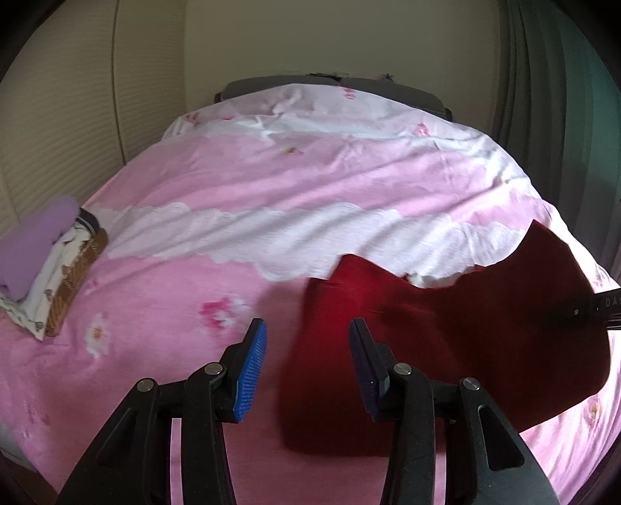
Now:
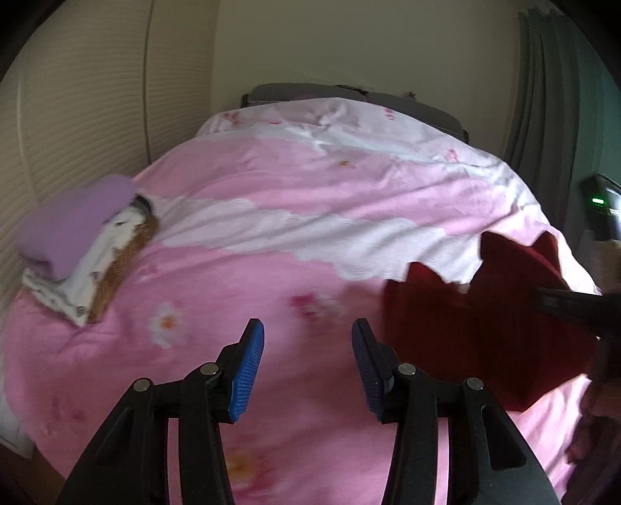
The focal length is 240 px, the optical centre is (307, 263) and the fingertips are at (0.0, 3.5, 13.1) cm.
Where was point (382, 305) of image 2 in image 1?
[302, 309]
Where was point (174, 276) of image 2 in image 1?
[108, 288]
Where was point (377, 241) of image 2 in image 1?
[308, 232]
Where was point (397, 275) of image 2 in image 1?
[326, 272]
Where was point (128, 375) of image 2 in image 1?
[73, 382]
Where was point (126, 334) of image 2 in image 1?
[73, 345]
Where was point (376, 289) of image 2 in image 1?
[298, 291]
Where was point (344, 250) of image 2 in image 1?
[265, 246]
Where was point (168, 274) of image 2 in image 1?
[104, 286]
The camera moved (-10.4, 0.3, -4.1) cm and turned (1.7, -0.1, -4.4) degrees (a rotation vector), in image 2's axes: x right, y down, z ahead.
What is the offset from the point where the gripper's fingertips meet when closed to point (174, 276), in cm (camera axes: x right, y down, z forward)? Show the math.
In image 1: (108, 288)
Lens distortion: too large to triangulate
Depth by eye: about 29.6 cm
Right of the camera: about -18.4 cm
Down from the camera: about 1.8 cm
From the fingertips = (right, down, depth) - fingertips = (-18.4, 1.8, 29.6) - (0.0, 3.5, 13.1) = (-18.4, -1.7, 16.5) cm
Between the fingers? no
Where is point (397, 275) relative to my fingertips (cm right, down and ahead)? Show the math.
In image 1: (326, 272)
Lens distortion: small
Corrected for the turn = (326, 272) rotated by (-1.7, 0.1, 4.4) degrees = (325, 281)
Parallax in x = 325 - 397 = -72 px
Pixels from centre = 325 - 307 = 18 px
Depth = (focal length * move right - pixels from centre * move ahead) / parallax = (240 * (-10.4) - 18 * (-4.1)) / (-72) = (-2496 - (-73.8)) / (-72) = -2422.2 / (-72) = 33.6 cm
Right of the camera: about 13.2 cm
Down from the camera: about 1.7 cm
From the fingertips = (right, down, depth) - fingertips = (13.2, 1.7, 33.6) - (0.0, 3.5, 13.1) = (13.2, -1.8, 20.5) cm
Between the fingers? no
